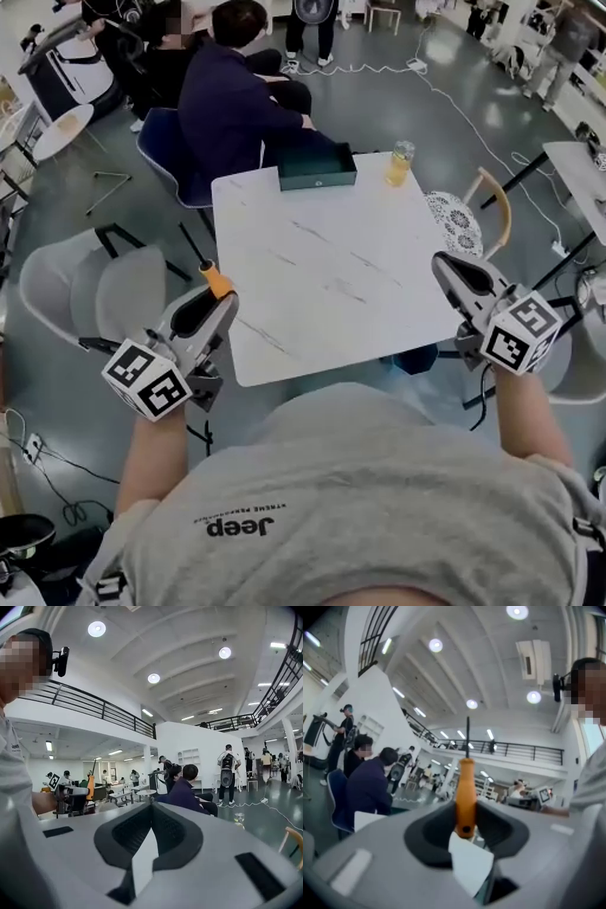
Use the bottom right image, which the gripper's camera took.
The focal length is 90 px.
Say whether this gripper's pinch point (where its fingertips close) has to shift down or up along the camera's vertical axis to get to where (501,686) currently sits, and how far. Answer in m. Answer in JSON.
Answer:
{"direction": "up", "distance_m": 3.762}

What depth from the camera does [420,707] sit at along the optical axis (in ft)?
24.180

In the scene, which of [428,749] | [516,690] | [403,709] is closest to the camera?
[516,690]

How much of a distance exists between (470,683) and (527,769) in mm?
5297

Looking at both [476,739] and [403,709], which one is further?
[476,739]

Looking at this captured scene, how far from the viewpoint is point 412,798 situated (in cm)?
276.9

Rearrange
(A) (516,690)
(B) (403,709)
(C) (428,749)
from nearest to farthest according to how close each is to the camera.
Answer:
(A) (516,690)
(B) (403,709)
(C) (428,749)

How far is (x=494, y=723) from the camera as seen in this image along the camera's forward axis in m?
4.710

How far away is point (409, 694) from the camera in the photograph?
630.6 centimetres

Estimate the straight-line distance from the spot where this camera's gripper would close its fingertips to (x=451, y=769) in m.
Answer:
4.896

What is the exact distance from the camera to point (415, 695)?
6.252m

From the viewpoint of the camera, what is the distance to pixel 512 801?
0.292 meters

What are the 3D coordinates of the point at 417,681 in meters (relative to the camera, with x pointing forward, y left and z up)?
(4.908, 2.736, 5.255)

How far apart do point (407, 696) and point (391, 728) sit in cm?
533.9

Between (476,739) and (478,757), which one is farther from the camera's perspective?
(476,739)

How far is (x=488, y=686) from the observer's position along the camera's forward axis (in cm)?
386.5

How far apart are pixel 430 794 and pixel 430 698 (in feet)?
22.292

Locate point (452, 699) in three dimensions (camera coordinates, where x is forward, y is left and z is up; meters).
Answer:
(5.823, 0.220, 4.194)

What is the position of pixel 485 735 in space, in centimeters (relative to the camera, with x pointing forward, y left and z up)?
(695.6, -255.3, 185.7)

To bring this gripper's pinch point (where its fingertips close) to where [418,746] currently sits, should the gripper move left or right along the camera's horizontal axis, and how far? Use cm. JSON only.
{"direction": "left", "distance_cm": 175.2}

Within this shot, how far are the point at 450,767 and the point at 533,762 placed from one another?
400.1cm

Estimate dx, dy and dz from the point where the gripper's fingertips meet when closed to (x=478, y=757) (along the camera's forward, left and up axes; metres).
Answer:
(3.864, -1.106, 0.040)

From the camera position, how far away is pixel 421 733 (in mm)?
5891

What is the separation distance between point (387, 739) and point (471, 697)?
5267mm

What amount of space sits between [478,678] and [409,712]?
659.3 cm

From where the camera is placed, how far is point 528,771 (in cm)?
259.5

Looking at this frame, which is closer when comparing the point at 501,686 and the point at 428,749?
the point at 501,686
